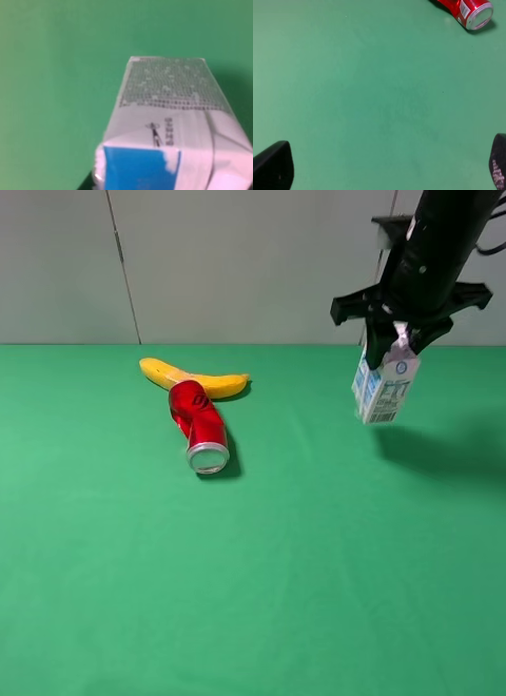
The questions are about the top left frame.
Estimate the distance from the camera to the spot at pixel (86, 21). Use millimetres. 259
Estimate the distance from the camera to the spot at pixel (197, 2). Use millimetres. 254
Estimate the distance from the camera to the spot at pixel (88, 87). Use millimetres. 267
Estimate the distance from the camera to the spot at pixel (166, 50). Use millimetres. 261
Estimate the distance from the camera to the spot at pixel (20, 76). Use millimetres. 270
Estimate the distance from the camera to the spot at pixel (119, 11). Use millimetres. 257
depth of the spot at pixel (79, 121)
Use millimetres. 271
